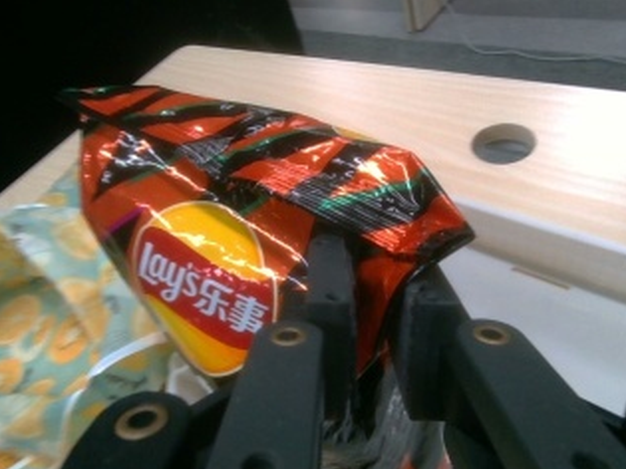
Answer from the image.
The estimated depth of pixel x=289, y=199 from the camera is 4.4 in.
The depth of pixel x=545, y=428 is 2.0 in.
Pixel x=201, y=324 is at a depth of 4.8 in.
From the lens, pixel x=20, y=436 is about 11.1 in away.
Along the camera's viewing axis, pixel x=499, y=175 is 13.3 in out.
